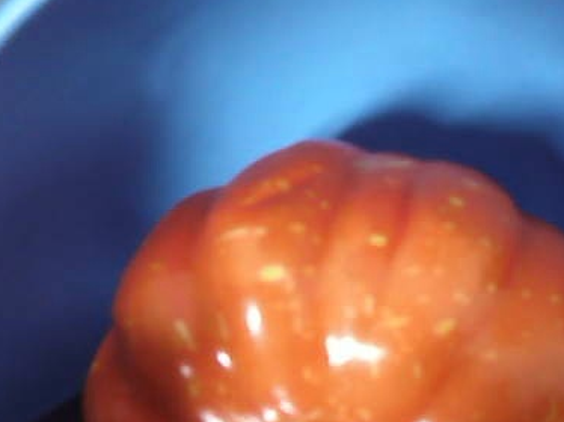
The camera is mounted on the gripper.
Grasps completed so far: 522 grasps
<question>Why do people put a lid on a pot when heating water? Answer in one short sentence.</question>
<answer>A lid keeps the heat in, so the water boils sooner.</answer>
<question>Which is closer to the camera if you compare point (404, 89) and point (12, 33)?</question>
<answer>point (12, 33)</answer>
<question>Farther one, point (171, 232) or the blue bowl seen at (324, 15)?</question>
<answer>the blue bowl seen at (324, 15)</answer>
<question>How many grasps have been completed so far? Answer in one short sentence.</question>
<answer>522 grasps have been completed so far.</answer>
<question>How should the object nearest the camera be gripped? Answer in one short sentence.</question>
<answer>Hold it gently around its rounded sides, since its glossy surface may be slippery.</answer>
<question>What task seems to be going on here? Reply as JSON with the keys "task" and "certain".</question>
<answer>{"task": "picking up or placing a ribbed orange-red object at a blue container", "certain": false}</answer>
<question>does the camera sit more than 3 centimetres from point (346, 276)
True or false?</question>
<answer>true</answer>
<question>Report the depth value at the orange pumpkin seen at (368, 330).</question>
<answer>~7.5 centimetres</answer>
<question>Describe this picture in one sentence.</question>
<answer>A shiny, ribbed orange-red object with small yellow specks, like a tomato or small pumpkin, is seen close up against what looks like the inside of a blue bowl.</answer>
